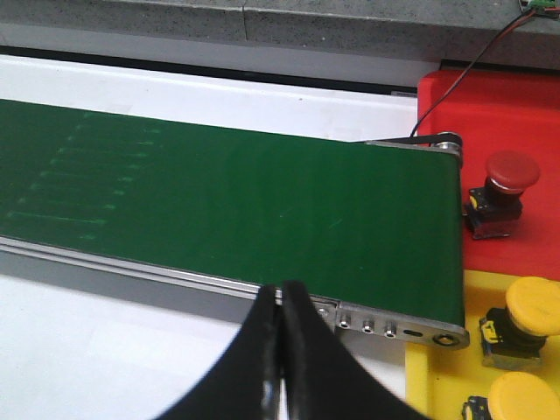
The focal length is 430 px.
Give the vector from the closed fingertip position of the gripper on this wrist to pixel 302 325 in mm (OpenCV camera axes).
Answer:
(2, -6, -28)

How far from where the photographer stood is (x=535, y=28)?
418 millimetres

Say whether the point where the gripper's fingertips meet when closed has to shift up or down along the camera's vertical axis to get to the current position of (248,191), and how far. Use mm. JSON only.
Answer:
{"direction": "up", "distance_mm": 39}

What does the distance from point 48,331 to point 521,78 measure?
1.692 ft

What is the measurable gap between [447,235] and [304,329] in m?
0.243

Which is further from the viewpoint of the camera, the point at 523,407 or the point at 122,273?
the point at 122,273

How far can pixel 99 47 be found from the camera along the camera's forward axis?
1.899 ft

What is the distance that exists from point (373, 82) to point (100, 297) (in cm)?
38.0

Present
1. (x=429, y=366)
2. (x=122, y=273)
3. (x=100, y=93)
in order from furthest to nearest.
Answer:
(x=100, y=93) → (x=122, y=273) → (x=429, y=366)

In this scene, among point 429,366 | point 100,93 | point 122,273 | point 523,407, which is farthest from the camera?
point 100,93

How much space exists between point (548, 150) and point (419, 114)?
133 mm

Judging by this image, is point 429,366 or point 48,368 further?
point 48,368

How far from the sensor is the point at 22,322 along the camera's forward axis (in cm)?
35.5

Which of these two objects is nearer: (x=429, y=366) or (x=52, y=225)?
(x=429, y=366)

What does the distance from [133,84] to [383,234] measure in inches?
15.82

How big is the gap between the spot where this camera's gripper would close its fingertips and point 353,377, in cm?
4.7

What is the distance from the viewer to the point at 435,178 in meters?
0.336

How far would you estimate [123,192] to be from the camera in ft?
1.133

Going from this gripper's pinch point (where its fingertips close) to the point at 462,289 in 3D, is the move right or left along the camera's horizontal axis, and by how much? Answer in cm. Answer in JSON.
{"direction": "right", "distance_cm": 11.5}

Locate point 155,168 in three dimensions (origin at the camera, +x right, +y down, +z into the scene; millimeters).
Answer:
(-102, -26, 361)

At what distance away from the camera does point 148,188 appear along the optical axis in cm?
34.7

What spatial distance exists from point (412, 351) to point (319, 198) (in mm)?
124

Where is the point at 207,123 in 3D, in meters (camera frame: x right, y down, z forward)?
(-0.081, -0.089, 0.503)

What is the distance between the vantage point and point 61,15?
0.537 m

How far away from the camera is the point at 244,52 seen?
529 mm

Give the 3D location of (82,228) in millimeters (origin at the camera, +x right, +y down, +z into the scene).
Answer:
(-145, 22, 324)

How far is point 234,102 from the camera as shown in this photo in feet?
1.720
